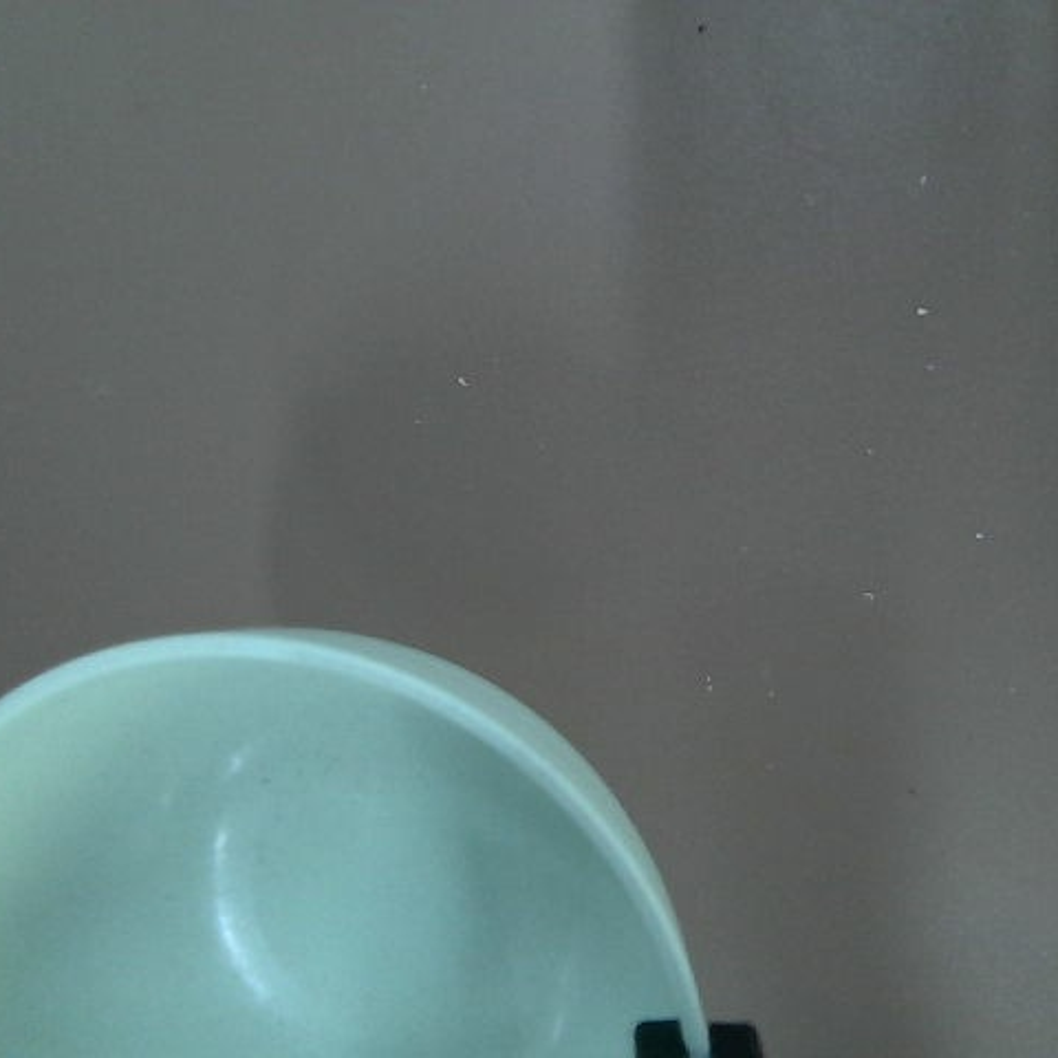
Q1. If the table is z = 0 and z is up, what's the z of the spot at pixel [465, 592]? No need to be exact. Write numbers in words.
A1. Zero centimetres.

